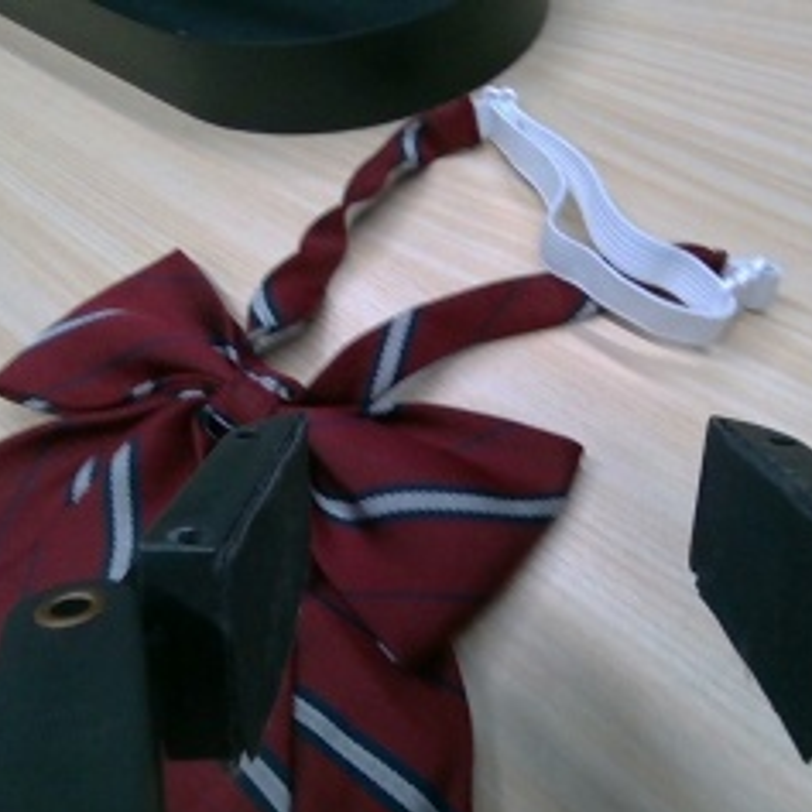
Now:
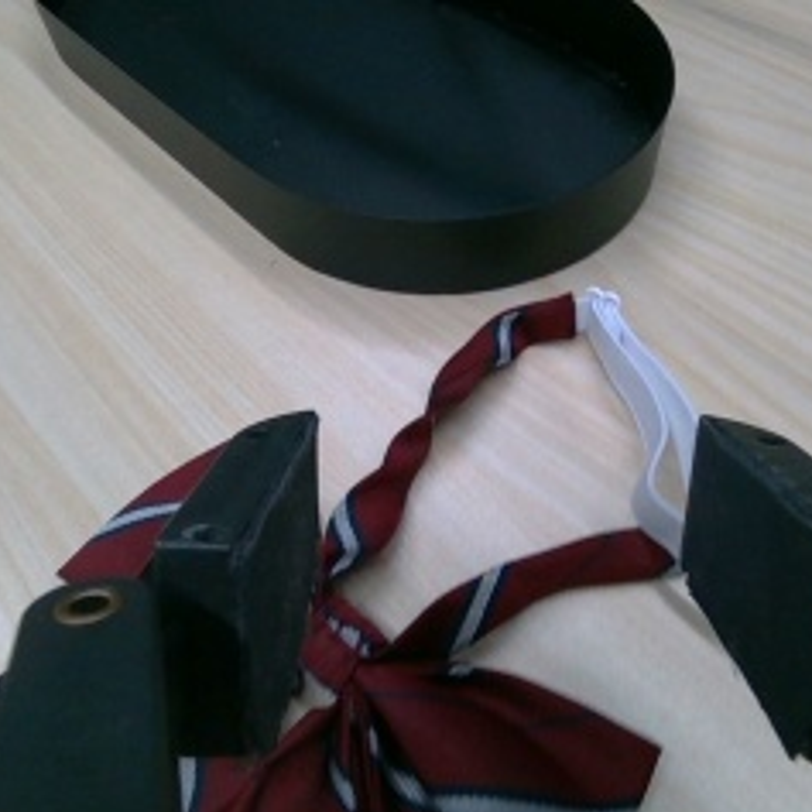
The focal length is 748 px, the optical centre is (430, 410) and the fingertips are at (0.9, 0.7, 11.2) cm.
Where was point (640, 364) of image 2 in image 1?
[537, 139]
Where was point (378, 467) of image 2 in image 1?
[294, 254]
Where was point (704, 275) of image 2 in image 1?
[604, 82]
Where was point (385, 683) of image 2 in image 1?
[304, 414]
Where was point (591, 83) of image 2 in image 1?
out of view
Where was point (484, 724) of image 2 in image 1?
[407, 441]
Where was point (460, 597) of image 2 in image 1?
[373, 341]
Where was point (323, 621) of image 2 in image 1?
[245, 374]
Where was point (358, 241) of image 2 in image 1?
[261, 83]
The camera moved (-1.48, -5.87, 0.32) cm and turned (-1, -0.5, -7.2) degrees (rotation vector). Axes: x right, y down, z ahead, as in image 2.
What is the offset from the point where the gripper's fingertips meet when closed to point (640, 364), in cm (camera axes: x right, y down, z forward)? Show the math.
Match in image 1: (537, 139)
Lens distortion: small
Without the rotation = (537, 139) rotated by (1, 0.5, 7.2) degrees = (579, 140)
Parallax in y = 140 − 364 = -224 px
Pixels from centre = 140 − 410 = -270 px
Depth = (focal length × move down − pixels from centre × move ahead) / parallax = (748 × (-5.87) − (-270) × 0.32) / (-224) = (-4390.76 − (-86.4)) / (-224) = -4304.36 / (-224) = 19.2 cm
Right of the camera = (x − centre x) × depth / focal length = (640 − 430) × 19.2 / 748 = 5.4 cm
Down from the camera = (y − centre y) × depth / focal length = (364 − 410) × 19.2 / 748 = -1.2 cm
Offset = (right, down, depth) − fingertips = (5.4, -1.2, 19.2) − (0.9, 0.7, 11.2) = (4.5, -1.9, 8.0) cm
Is that point where the fingertips would close? no
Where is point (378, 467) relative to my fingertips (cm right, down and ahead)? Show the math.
Match in image 1: (294, 254)
Lens distortion: small
Without the rotation = (294, 254) rotated by (1, 0.5, 7.2) degrees = (322, 225)
Parallax in y = 225 − 467 = -242 px
Pixels from centre = 225 − 410 = -185 px
Depth = (focal length × move down − pixels from centre × move ahead) / parallax = (748 × (-5.87) − (-185) × 0.32) / (-242) = (-4390.76 − (-59.2)) / (-242) = -4331.56 / (-242) = 17.9 cm
Right of the camera = (x − centre x) × depth / focal length = (378 − 430) × 17.9 / 748 = -1.2 cm
Down from the camera = (y − centre y) × depth / focal length = (467 − 410) × 17.9 / 748 = 1.4 cm
Offset = (right, down, depth) − fingertips = (-1.2, 1.4, 17.9) − (0.9, 0.7, 11.2) = (-2.1, 0.7, 6.7) cm
Is that point where the fingertips would close? no
